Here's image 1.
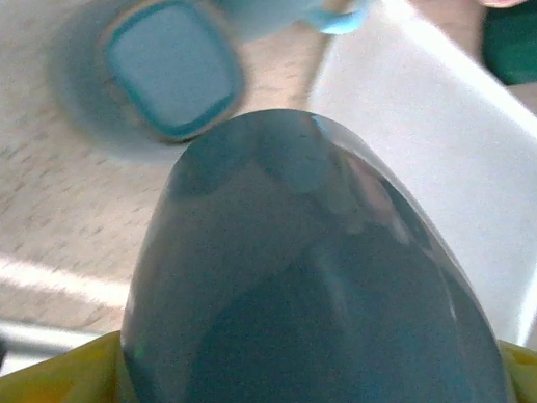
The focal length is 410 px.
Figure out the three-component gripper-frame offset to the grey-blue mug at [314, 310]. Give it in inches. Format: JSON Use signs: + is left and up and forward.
{"left_in": 0.0, "up_in": 1.3, "forward_in": -0.8}
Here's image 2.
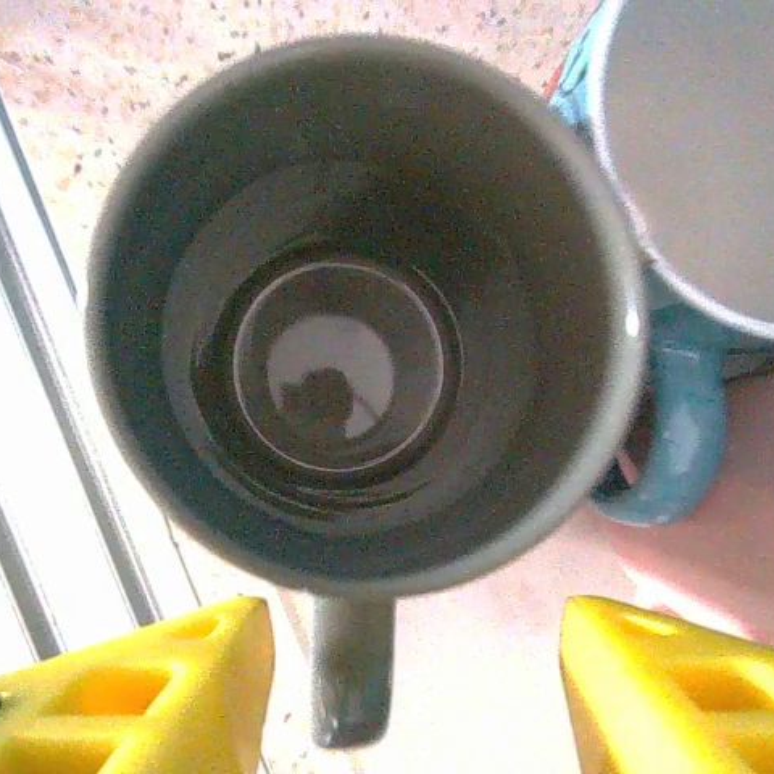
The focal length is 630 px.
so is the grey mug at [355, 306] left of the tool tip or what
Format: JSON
{"result": true}
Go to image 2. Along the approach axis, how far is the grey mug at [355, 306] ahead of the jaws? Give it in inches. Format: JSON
{"result_in": 4.6}
